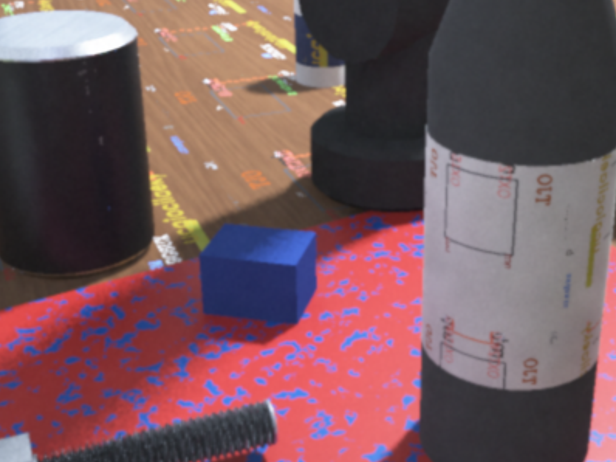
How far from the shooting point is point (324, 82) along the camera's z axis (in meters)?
0.722

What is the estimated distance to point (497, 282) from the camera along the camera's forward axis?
0.291m

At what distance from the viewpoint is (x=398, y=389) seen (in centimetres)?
37.7

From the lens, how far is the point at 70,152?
1.440 ft

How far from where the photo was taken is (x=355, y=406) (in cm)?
36.8

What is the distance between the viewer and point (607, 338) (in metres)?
0.403

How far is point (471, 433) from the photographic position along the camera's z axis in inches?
12.53

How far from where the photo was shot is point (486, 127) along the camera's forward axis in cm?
27.3

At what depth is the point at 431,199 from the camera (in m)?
0.302
